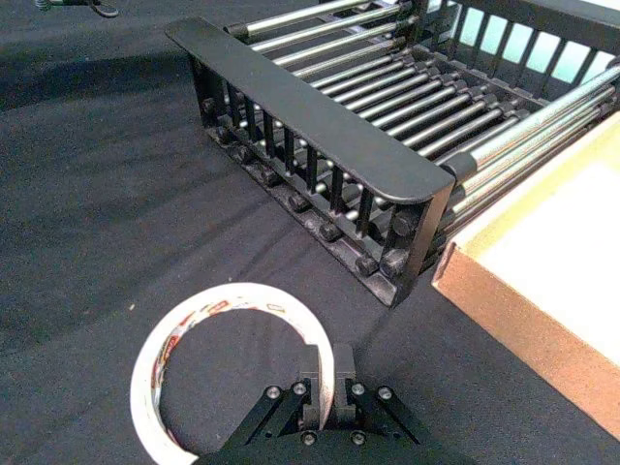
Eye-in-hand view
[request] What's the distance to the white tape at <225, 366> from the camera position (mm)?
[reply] 187 millimetres
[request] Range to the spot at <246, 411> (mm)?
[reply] 173 millimetres
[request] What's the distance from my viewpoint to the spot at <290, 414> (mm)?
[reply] 144 millimetres
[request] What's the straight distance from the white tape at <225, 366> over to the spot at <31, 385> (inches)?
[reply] 3.5 inches
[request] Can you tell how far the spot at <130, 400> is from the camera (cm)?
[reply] 17.3 centimetres
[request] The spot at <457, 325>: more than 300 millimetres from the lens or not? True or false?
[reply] false
